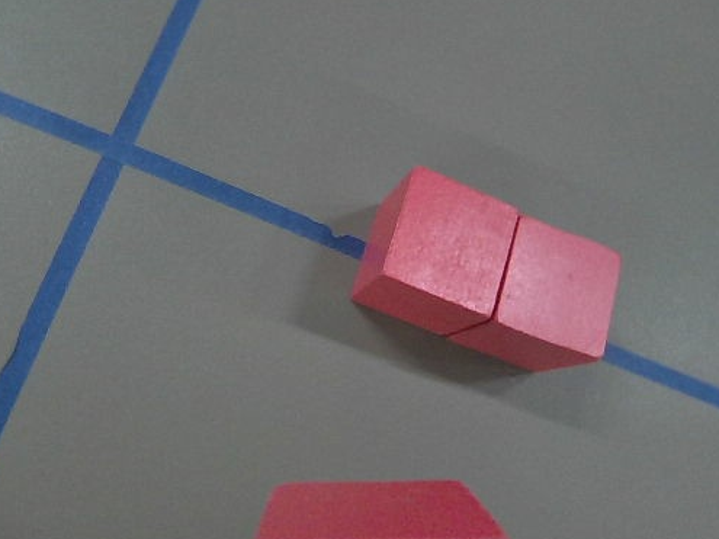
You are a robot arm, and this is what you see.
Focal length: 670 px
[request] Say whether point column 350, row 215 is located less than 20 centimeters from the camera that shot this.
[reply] No.
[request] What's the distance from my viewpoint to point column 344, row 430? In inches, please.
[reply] It's roughly 11.5 inches from the lens.
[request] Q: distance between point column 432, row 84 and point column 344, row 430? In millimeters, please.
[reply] Estimated: 176 millimeters.
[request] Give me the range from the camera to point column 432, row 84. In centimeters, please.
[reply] It's about 34.4 centimeters away.
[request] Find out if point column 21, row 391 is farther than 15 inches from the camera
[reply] No.
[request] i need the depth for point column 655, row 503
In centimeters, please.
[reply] 32.6 centimeters.
